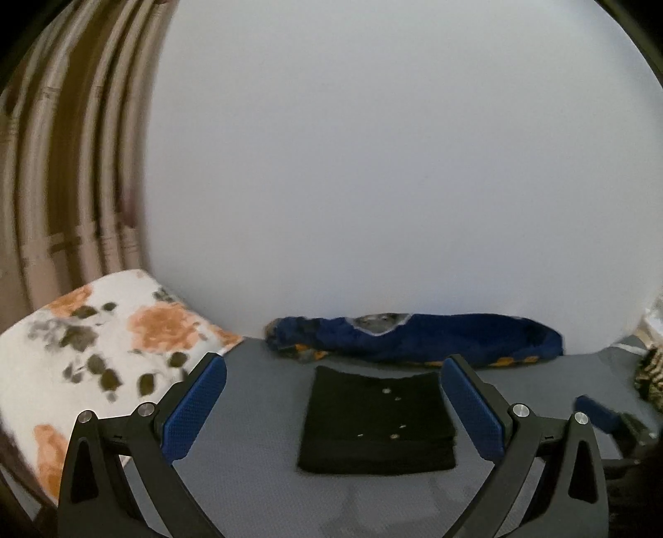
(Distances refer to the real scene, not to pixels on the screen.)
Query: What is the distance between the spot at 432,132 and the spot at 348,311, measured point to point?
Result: About 19.8in.
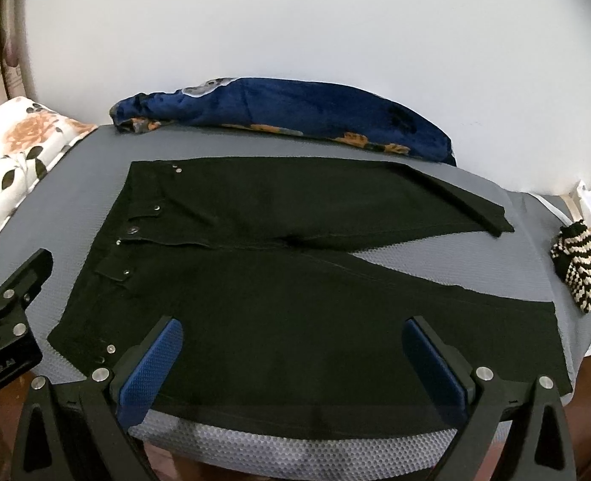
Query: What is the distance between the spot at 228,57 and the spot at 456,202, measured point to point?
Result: About 23.4in.
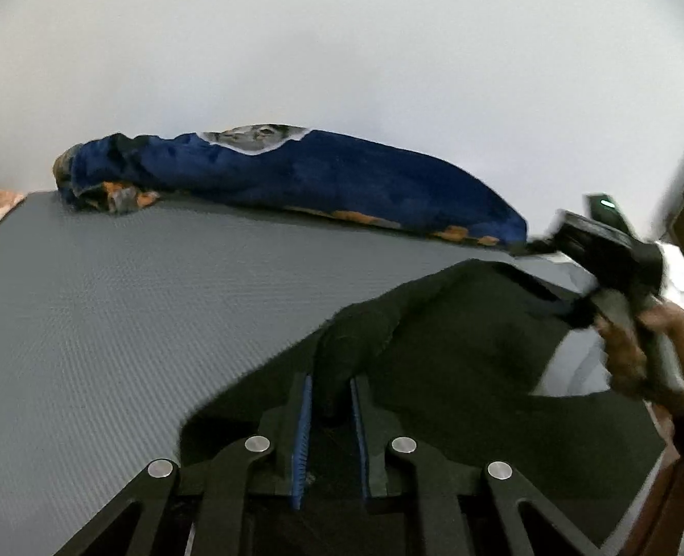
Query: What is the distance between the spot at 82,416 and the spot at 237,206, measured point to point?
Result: About 12.7in.
